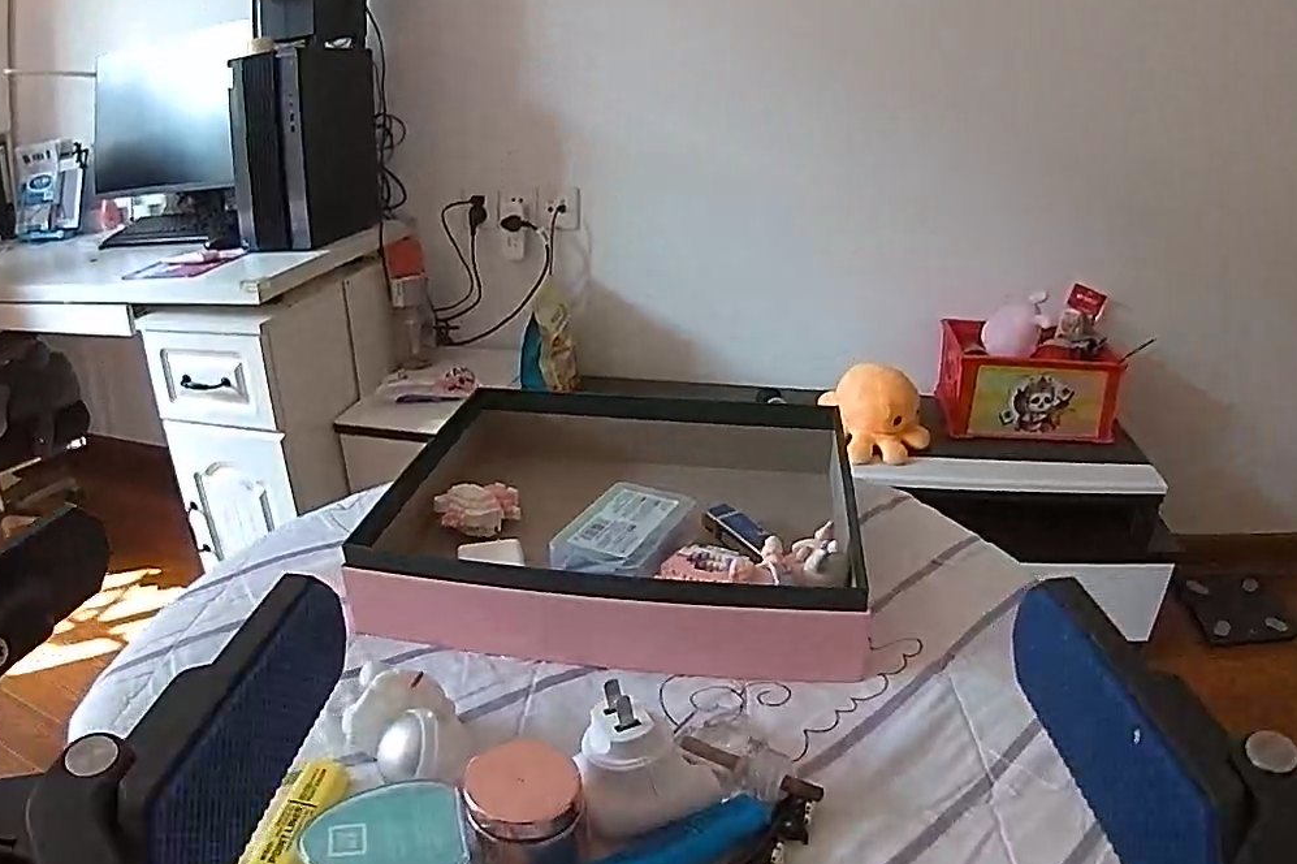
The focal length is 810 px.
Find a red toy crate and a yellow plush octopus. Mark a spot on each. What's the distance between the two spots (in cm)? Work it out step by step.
Red toy crate: at (1053, 397), depth ≈ 133.8 cm
Yellow plush octopus: at (880, 402), depth ≈ 131.1 cm
Difference in the image plane ≈ 34.1 cm
Depth difference = 133.8 - 131.1 = 2.7 cm
Straight-line distance = sqrt(difference in the image plane^2 + depth difference^2) = sqrt(34.1^2 + 2.7^2) = 34.2 cm
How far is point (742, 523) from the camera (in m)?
0.507
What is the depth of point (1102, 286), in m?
1.471
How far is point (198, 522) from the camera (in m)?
1.320
